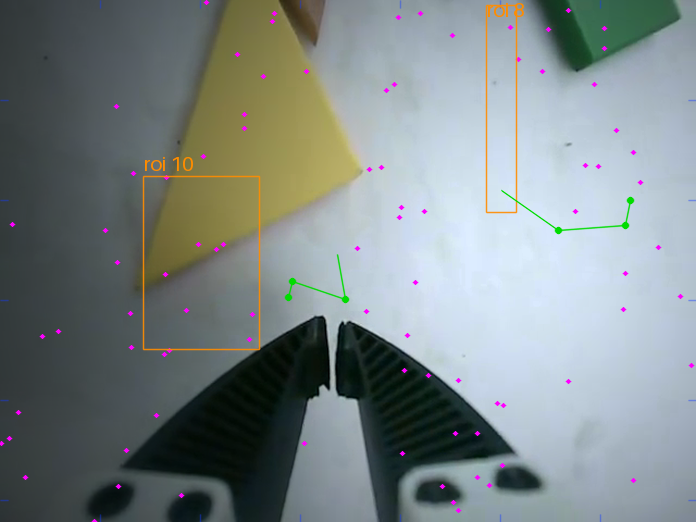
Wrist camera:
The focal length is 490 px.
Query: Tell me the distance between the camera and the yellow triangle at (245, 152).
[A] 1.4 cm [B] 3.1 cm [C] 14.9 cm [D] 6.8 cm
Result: [C] 14.9 cm
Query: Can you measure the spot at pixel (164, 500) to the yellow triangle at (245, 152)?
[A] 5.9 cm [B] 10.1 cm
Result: [B] 10.1 cm
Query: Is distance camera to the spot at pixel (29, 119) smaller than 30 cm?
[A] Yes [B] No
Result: [A] Yes
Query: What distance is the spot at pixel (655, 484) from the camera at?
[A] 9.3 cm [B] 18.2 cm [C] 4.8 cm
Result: [B] 18.2 cm
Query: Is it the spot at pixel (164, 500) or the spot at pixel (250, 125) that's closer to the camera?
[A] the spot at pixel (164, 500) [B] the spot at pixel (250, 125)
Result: [A] the spot at pixel (164, 500)
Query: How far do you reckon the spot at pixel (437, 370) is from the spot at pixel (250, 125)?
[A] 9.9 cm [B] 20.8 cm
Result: [A] 9.9 cm
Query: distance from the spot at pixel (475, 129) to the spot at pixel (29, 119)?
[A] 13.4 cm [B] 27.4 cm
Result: [A] 13.4 cm
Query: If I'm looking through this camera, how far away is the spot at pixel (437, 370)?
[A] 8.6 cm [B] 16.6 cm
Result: [B] 16.6 cm
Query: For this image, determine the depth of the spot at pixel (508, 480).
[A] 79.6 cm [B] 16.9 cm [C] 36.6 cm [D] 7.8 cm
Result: [D] 7.8 cm
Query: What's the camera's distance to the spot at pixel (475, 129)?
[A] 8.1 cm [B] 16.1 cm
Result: [B] 16.1 cm
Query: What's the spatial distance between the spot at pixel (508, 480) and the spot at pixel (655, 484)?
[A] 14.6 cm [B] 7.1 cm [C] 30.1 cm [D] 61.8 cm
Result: [A] 14.6 cm
